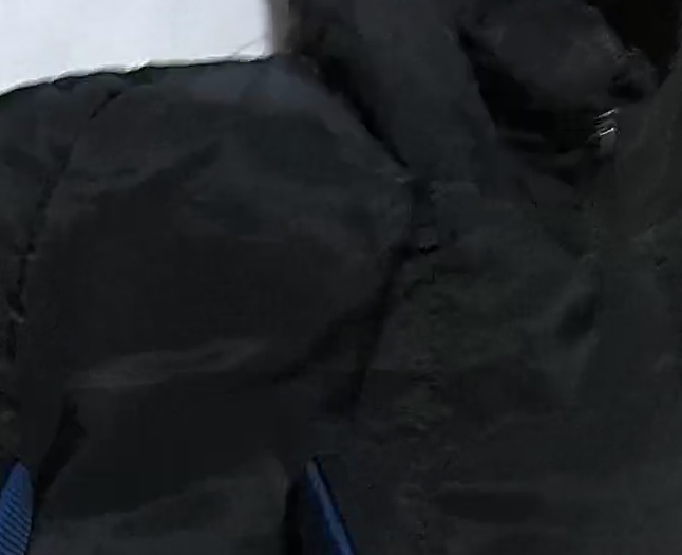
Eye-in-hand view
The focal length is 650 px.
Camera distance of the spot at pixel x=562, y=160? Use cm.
23.7
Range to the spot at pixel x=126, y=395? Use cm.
11.6
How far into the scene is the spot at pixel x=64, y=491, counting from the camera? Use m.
0.101
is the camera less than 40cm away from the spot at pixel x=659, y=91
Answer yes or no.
Yes.
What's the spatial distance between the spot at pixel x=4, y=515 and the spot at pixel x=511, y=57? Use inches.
9.2
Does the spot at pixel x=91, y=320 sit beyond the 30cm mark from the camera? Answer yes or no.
No.
